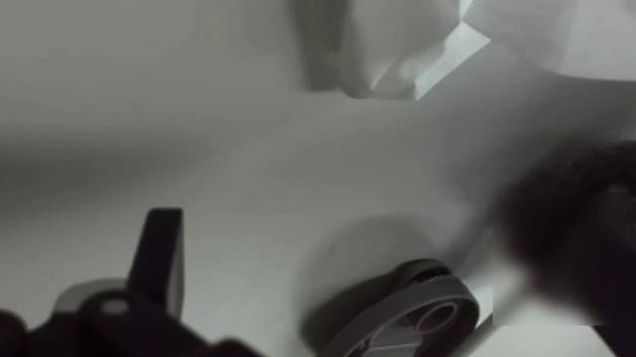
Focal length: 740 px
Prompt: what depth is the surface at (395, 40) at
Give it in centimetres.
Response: The surface at (395, 40) sits about 23.7 cm away.

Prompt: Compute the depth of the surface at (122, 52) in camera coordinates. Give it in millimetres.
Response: That's 230 mm.

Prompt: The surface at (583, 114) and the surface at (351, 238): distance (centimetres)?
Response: The distance is about 11.3 cm.

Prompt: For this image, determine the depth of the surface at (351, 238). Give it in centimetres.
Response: Maybe 33.4 cm.

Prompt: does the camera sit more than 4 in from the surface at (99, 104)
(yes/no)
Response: yes

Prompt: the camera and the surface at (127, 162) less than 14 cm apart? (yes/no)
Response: no

